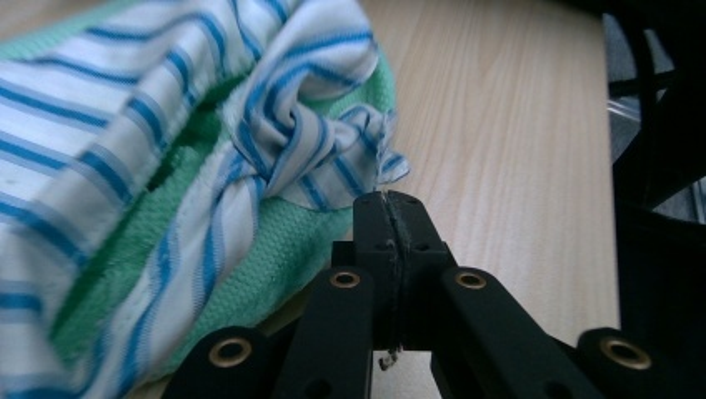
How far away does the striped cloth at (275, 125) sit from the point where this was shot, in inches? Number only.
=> 4.2
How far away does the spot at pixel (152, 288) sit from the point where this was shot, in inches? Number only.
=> 3.5
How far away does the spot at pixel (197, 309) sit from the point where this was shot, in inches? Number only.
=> 3.4
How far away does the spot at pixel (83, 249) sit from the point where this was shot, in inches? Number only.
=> 3.5
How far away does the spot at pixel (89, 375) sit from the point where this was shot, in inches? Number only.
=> 3.1
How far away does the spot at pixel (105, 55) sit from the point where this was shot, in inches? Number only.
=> 5.1
